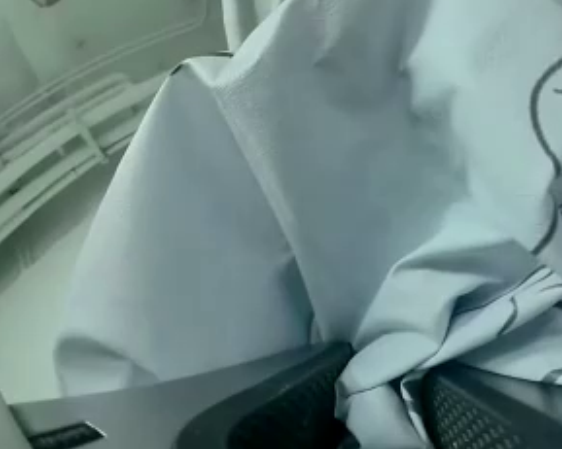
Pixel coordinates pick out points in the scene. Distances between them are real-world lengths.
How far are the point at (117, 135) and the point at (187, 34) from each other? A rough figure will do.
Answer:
~3 feet.
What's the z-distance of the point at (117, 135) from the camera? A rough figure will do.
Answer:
~6 feet.
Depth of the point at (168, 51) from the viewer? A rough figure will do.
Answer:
~6 feet.
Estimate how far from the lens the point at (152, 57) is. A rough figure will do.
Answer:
~6 feet.
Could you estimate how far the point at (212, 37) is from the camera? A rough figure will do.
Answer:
~6 feet.
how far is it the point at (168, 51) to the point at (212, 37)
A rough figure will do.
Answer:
~1 foot.
